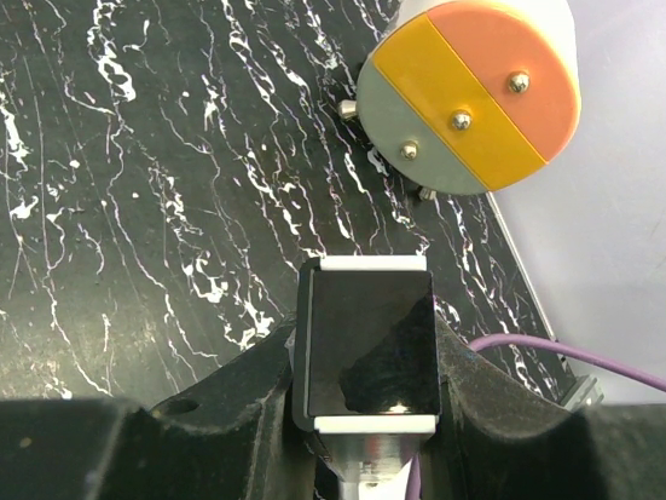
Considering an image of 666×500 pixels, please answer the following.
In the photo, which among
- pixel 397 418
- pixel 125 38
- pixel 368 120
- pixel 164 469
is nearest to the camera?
pixel 164 469

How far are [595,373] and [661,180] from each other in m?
0.343

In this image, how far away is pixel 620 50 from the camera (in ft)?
2.337

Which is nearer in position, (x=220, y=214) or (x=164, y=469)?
(x=164, y=469)

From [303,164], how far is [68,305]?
28.5cm

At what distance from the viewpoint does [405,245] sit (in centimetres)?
64.8

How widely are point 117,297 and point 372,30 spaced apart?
1.839 ft

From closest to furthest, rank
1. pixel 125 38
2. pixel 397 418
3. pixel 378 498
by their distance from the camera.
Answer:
pixel 397 418 → pixel 378 498 → pixel 125 38

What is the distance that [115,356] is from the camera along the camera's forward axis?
38.5cm

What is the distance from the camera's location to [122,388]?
0.380 meters

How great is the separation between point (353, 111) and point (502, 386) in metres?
0.582

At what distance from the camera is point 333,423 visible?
0.270 feet

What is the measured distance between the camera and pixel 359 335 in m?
0.087

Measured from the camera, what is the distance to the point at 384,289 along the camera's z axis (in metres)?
0.089

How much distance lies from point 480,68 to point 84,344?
436mm

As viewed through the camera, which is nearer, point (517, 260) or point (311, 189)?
point (311, 189)

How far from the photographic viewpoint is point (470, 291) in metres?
0.705

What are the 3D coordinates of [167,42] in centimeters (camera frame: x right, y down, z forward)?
(-15.8, -19.9, 51.3)

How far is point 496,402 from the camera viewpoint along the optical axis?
0.075 meters

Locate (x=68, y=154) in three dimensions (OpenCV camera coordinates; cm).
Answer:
(-20.1, -7.3, 41.3)

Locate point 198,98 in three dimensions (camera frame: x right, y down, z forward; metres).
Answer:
(-0.128, -0.146, 0.515)

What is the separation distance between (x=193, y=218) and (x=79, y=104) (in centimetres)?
12.6
